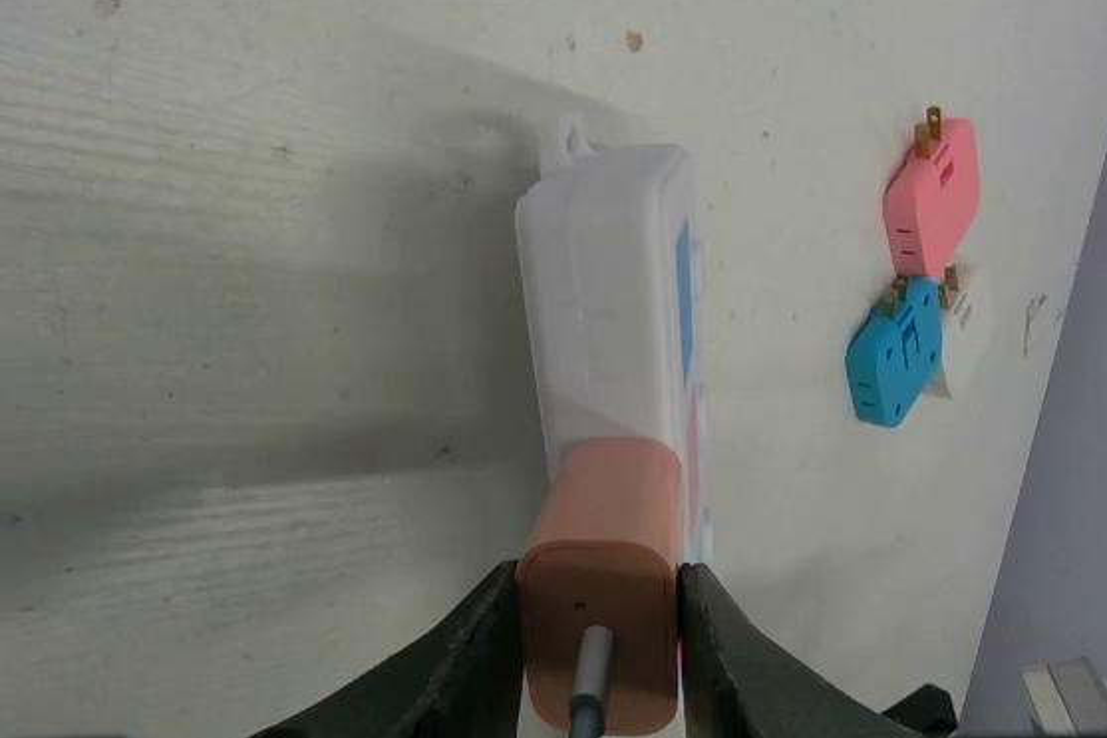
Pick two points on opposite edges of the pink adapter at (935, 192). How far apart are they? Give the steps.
True size ≈ 7.6 cm
Edge pixels: (897, 270), (970, 122)
Apparent size = sqrt((970 - 897)^2 + (270 - 122)^2) = 165 px
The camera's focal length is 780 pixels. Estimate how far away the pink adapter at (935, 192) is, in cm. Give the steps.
Depth = focal length * true size / apparent size = 780 * 7.6 / 165 = 35.9 cm
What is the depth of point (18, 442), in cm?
13.4
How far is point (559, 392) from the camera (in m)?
0.164
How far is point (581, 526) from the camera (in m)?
0.131
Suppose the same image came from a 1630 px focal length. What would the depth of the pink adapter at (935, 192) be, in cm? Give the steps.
Depth = focal length * true size / apparent size = 1630 * 7.6 / 165 = 75.1 cm
